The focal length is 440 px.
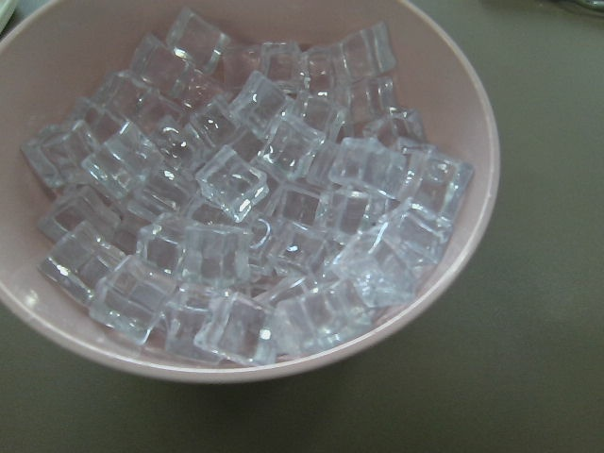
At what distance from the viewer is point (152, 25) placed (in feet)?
0.723

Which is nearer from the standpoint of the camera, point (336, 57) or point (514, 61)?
point (336, 57)

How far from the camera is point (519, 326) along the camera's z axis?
238 mm

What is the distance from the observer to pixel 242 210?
201mm

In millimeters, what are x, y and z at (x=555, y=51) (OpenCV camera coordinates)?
(198, -139, 342)

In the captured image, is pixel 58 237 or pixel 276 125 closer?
pixel 58 237

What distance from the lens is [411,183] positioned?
185 millimetres

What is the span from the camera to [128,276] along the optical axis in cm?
17.5

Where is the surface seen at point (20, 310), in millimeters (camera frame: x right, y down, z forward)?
(-82, 23, 127)

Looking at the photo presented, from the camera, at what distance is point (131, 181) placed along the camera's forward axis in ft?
0.655

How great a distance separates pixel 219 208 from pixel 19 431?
136mm

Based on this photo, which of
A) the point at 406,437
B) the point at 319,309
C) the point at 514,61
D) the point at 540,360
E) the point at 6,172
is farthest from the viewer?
the point at 514,61

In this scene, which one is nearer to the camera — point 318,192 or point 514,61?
point 318,192

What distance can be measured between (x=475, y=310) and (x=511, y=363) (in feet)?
0.103

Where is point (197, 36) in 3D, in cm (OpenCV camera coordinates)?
(-5.4, -10.0, 22.6)

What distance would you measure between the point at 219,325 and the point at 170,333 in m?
0.025

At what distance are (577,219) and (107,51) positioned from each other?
283 mm

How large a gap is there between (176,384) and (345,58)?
7.13 inches

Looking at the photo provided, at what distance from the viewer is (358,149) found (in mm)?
191

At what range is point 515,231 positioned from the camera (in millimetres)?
265

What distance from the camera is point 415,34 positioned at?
0.669 ft

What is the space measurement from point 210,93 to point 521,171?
0.660 ft

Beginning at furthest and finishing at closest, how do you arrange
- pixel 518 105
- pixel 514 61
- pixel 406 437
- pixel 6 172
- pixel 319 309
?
pixel 514 61, pixel 518 105, pixel 406 437, pixel 6 172, pixel 319 309
